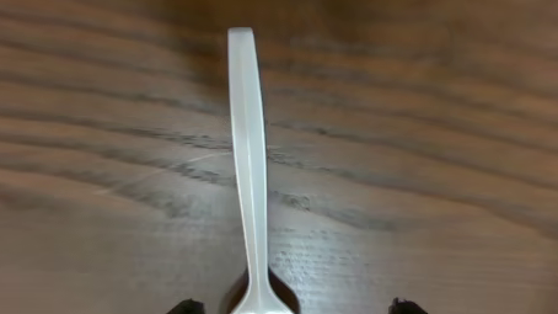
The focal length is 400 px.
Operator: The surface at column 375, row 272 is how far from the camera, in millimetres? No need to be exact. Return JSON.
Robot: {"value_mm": 175}
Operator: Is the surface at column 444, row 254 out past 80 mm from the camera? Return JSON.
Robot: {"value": true}
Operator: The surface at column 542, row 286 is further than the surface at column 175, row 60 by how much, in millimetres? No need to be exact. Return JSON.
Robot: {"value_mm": 48}
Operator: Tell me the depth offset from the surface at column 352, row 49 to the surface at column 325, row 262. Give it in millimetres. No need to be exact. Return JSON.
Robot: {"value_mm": 33}
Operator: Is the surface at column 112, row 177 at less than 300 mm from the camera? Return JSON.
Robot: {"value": true}
